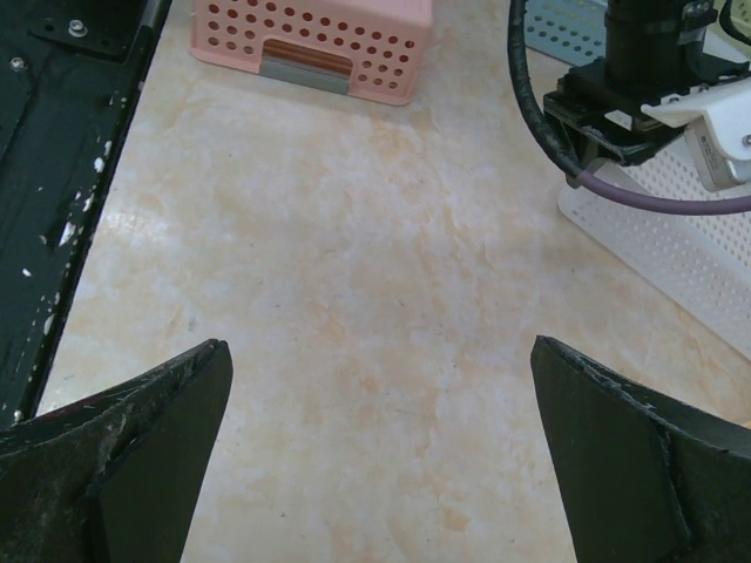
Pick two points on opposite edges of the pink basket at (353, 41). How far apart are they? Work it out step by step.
Actual size ~ 20.1 cm
Edge pixels: (191, 52), (423, 52)
Apparent size = 423 - 191 = 232 px
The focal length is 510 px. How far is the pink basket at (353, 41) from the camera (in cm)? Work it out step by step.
Depth = focal length * actual size / apparent size = 510 * 20.1 / 232 = 44.2 cm
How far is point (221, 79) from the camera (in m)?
0.438
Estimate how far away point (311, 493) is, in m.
0.335
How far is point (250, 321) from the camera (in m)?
0.366
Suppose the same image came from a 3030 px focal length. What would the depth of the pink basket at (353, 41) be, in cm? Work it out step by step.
Depth = focal length * actual size / apparent size = 3030 * 20.1 / 232 = 262.5 cm
